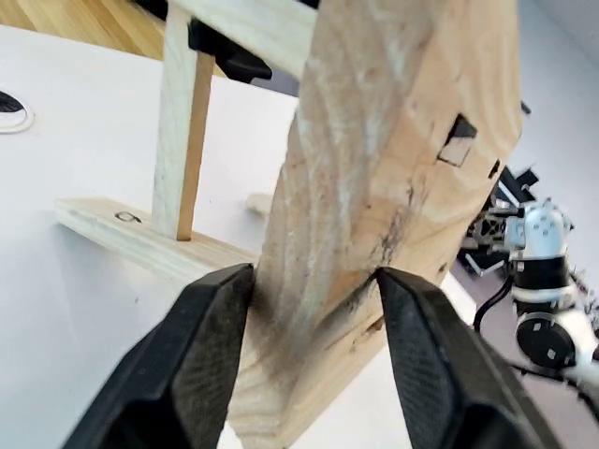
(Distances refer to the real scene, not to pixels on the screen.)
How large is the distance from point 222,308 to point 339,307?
4.1 cm

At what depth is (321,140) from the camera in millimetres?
75

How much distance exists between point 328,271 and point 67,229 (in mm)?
238

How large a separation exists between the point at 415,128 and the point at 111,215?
0.202 metres

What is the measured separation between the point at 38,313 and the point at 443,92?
251 mm

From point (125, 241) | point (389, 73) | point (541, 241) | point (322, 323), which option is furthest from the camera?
point (541, 241)

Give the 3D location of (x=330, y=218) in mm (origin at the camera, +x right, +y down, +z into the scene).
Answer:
(6, -7, 76)

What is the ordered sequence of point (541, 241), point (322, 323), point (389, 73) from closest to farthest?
point (389, 73), point (322, 323), point (541, 241)

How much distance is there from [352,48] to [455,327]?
0.069 meters

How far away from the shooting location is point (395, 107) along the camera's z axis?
2.68 inches

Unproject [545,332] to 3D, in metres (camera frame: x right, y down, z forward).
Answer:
(0.267, 0.097, 0.319)

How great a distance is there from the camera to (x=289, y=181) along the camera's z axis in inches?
3.19

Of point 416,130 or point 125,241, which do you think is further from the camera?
point 125,241

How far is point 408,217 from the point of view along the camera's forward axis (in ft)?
0.332

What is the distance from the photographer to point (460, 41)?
75 millimetres

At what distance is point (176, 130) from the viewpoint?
13.5 cm

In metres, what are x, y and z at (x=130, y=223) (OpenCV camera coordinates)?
(-0.117, -0.015, 0.187)

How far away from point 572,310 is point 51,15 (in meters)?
0.755

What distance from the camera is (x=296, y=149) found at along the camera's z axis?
7.9 centimetres

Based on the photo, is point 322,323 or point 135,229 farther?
point 135,229

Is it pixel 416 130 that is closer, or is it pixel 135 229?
pixel 416 130

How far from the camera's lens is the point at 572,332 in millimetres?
310

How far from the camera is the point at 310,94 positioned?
0.244ft
